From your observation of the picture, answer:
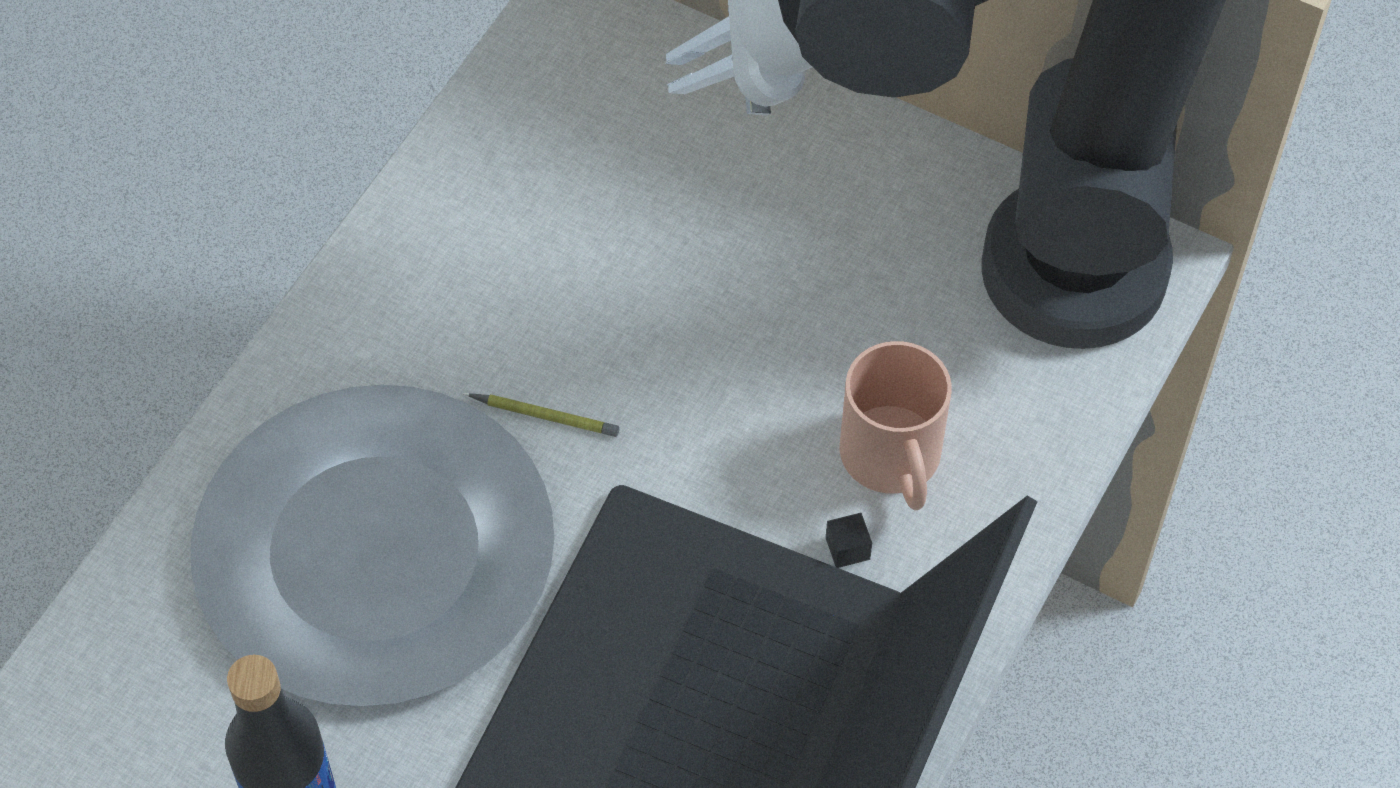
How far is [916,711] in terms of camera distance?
1.666 m

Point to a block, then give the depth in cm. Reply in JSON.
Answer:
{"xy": [848, 540], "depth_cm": 189.1}

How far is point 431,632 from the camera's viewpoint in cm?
187.4

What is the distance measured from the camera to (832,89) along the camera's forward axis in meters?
2.131

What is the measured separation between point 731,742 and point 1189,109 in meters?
0.575

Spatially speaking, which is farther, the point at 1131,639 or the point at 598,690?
the point at 1131,639

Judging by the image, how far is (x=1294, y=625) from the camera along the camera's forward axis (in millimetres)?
2566

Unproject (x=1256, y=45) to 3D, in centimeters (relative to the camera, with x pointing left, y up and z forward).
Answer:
(-38.9, 24.4, 186.6)

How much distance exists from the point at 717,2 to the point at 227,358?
2.634 ft

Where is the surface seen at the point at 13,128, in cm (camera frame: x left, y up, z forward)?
(73.7, 28.5, 286.6)

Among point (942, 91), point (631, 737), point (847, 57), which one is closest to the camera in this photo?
point (847, 57)

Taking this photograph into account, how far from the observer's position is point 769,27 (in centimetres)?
174.6

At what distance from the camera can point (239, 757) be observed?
5.469 ft

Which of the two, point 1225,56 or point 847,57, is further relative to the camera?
point 1225,56

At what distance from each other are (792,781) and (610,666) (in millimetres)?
151

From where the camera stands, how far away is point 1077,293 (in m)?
1.989

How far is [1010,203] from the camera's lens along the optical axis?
2.031 metres

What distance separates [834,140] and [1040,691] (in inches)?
26.65

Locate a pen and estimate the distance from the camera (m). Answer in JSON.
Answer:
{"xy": [547, 414], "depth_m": 1.964}
